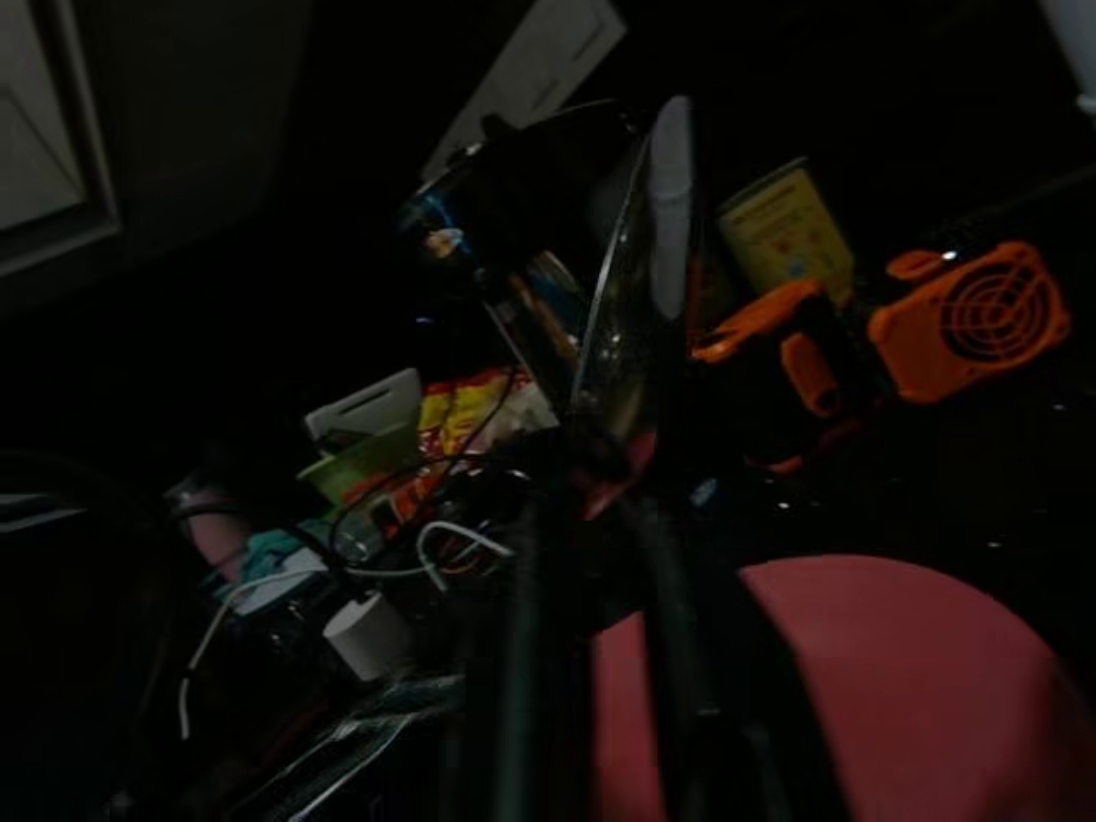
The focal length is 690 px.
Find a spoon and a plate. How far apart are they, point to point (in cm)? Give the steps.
Spoon: at (660, 223), depth ≈ 11.3 cm
Plate: at (889, 685), depth ≈ 19.6 cm
Gap across the image ≈ 13.8 cm
Depth gap = 19.6 - 11.3 = 8.3 cm
Total distance = √(gap across the image² + depth gap²) = √(13.8² + 8.3²) = 16.1 cm
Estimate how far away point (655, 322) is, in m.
0.111
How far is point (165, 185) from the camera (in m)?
0.945
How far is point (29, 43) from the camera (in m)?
0.661
